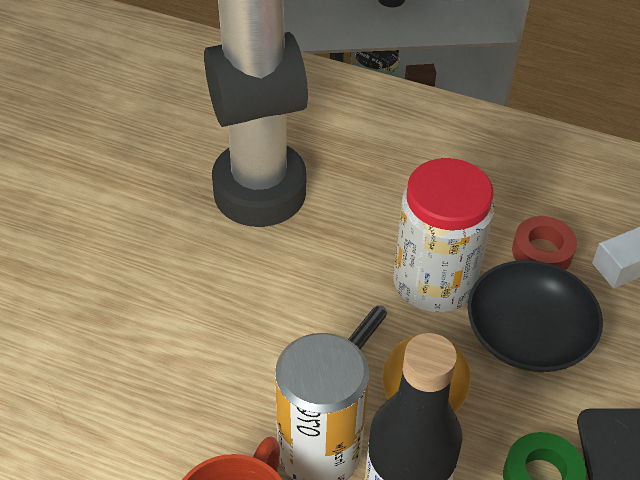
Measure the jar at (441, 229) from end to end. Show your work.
Actual span ≈ 13.6 cm
Edge pixels: (424, 309), (458, 159)
Span in the image = √((458 - 424)² + (309 - 159)²) = 154 px
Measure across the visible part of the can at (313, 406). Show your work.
Actual span ≈ 6.3 cm
Edge pixels: (276, 406), (365, 406)
Span in the image = 365 - 276 = 89 px
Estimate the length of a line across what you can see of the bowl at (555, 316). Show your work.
Actual span ≈ 11.2 cm
Edge pixels: (469, 316), (602, 316)
Span in the image = 602 - 469 = 133 px
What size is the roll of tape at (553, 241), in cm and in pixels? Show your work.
Actual span ≈ 5.5 cm
Edge pixels: (515, 235), (576, 246)
Span in the image = √((576 - 515)² + (246 - 235)²) = 62 px
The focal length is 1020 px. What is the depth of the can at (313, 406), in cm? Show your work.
Depth = focal length · actual span / span in the image = 1020 · 6.3 / 89 = 72.2 cm
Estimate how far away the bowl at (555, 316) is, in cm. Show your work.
Depth = focal length · actual span / span in the image = 1020 · 11.2 / 133 = 85.9 cm
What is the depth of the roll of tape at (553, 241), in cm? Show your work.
Depth = focal length · actual span / span in the image = 1020 · 5.5 / 62 = 90.5 cm
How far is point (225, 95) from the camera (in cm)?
83.5
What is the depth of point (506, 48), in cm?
182.0
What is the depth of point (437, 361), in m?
0.592
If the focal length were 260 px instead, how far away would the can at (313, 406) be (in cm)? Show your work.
Depth = focal length · actual span / span in the image = 260 · 6.3 / 89 = 18.4 cm
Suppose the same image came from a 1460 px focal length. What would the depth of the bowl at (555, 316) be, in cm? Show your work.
Depth = focal length · actual span / span in the image = 1460 · 11.2 / 133 = 122.9 cm
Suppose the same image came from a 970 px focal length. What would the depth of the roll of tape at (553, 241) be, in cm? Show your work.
Depth = focal length · actual span / span in the image = 970 · 5.5 / 62 = 86.0 cm
